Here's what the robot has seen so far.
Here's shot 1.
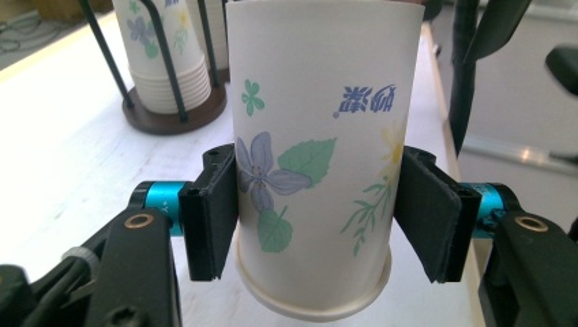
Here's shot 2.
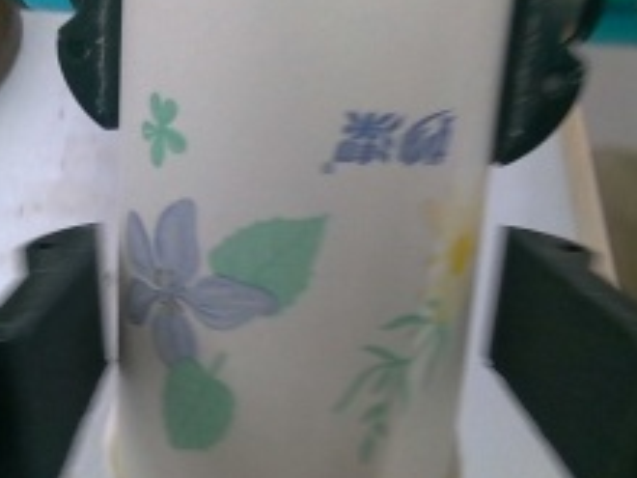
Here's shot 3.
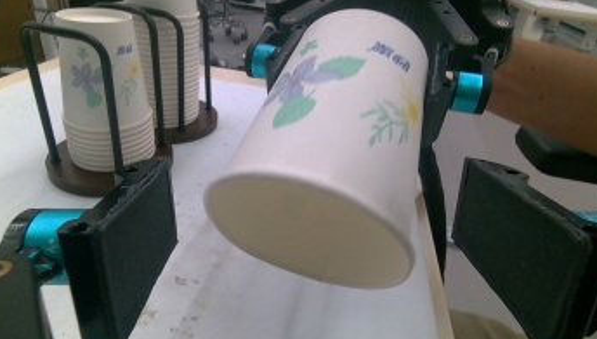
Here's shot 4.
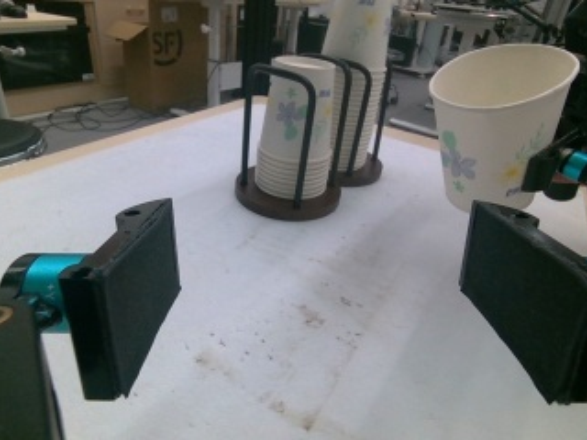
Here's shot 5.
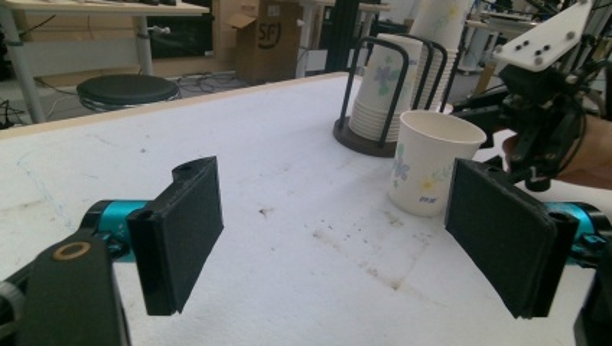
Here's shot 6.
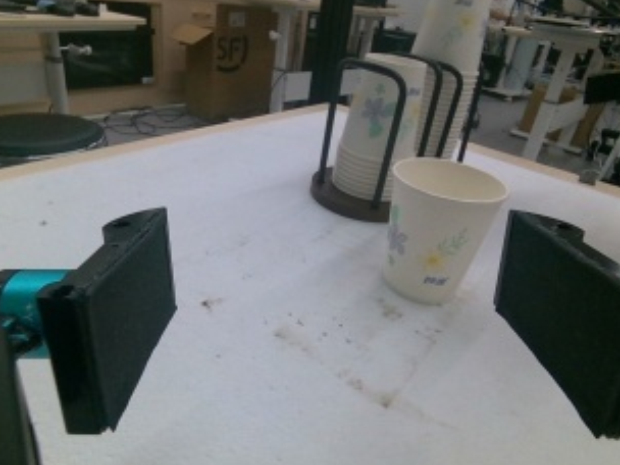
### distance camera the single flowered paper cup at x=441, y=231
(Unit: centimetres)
26.6 centimetres

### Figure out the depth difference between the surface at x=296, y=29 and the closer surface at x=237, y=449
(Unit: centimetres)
247.2 centimetres

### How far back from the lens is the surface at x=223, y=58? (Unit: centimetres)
260.4 centimetres

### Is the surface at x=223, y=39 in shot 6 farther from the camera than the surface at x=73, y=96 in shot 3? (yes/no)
yes

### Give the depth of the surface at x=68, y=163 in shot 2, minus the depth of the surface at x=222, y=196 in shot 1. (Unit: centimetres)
16.4 centimetres

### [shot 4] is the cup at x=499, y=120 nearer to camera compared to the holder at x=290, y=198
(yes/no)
yes

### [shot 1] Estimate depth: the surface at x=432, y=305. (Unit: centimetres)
18.2 centimetres

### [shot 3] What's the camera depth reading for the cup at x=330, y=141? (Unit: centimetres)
9.4 centimetres

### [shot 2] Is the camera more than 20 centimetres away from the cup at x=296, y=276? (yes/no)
no

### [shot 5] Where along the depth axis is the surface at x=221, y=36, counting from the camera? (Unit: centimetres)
281.4 centimetres

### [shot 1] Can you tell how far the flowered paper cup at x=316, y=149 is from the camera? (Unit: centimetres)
7.3 centimetres

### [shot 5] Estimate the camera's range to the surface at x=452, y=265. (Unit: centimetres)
24.1 centimetres

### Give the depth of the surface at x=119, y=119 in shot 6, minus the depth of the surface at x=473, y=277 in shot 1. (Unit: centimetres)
238.3 centimetres

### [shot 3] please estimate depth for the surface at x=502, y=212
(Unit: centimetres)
8.6 centimetres

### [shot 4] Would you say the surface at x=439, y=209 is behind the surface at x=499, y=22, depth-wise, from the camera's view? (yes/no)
no

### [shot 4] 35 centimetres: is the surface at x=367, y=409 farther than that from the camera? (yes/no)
no

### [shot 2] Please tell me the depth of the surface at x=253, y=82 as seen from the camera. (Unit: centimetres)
7.1 centimetres

